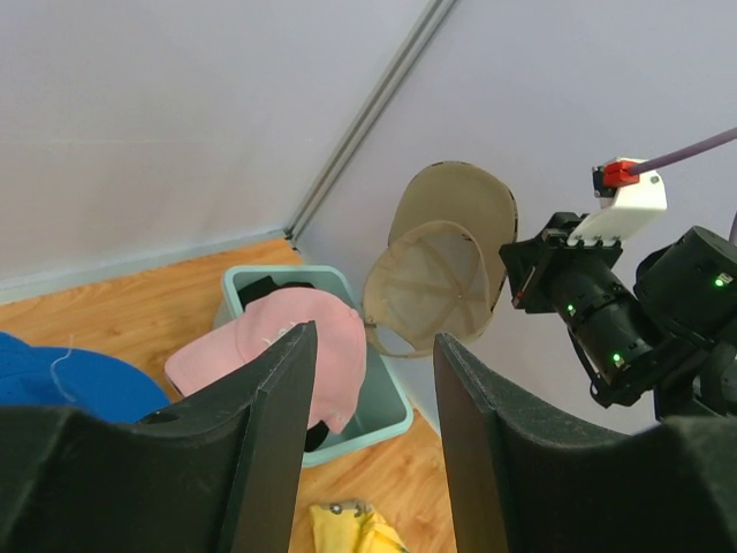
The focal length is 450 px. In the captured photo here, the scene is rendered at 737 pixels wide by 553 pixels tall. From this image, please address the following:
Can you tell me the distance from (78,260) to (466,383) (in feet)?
2.34

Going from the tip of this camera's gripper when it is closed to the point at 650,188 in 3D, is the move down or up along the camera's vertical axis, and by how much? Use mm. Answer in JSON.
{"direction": "up", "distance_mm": 90}

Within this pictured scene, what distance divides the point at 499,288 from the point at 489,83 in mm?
374

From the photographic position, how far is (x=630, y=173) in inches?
13.17

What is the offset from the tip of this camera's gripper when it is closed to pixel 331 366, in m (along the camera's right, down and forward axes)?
(-0.051, 0.082, 0.375)

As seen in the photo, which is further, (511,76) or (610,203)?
(511,76)

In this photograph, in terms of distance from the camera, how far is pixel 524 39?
2.161ft

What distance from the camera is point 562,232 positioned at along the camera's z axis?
15.01 inches

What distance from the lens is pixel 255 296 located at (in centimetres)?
64.8

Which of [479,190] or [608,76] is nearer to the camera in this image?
[479,190]

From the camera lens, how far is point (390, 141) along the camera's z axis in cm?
82.9

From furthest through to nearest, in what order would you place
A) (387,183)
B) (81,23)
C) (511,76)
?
(387,183), (511,76), (81,23)

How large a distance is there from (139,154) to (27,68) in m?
0.17

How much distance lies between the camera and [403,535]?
683mm

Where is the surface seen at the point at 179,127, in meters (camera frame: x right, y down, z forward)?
(-0.255, -0.198, 0.578)

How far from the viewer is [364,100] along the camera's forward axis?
809 millimetres

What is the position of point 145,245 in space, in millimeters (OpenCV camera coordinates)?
(-372, -56, 724)

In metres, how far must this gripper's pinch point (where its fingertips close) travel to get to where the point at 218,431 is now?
0.09

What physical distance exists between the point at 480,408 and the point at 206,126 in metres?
0.63

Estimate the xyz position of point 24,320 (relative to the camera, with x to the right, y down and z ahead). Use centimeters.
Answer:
(-45.4, 5.2, 57.5)

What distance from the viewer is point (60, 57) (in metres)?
0.42

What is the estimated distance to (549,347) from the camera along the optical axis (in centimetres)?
75.3

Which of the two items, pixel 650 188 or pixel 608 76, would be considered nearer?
pixel 650 188

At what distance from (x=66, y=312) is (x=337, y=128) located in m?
0.53

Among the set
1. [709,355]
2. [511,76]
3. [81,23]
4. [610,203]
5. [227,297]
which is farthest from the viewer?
[511,76]

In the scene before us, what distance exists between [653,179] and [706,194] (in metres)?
0.32

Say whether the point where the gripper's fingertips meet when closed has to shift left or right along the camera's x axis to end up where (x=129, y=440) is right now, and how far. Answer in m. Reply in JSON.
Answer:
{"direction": "left", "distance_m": 0.023}
